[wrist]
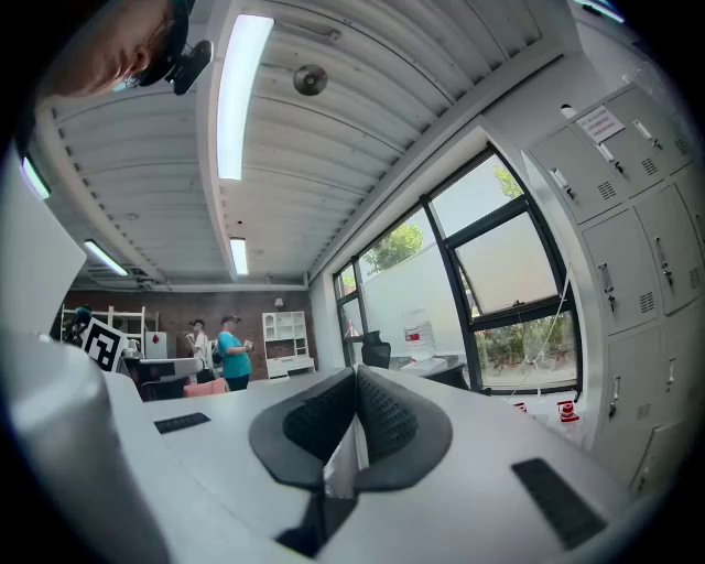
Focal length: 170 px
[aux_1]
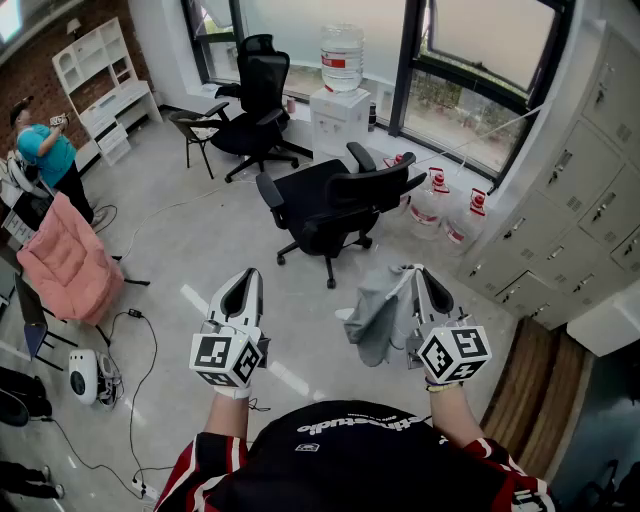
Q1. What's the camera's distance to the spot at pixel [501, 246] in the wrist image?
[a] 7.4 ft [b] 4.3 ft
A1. [b] 4.3 ft

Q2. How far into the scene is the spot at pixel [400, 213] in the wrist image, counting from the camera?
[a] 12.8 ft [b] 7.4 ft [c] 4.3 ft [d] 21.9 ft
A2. [b] 7.4 ft

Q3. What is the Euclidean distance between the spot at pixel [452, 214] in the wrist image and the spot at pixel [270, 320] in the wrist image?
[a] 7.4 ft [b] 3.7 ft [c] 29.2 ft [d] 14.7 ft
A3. [d] 14.7 ft

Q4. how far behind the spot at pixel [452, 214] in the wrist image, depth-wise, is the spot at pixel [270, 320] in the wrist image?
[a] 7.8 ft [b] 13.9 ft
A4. [a] 7.8 ft

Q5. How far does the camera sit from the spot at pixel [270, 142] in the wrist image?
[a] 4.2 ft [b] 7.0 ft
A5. [a] 4.2 ft

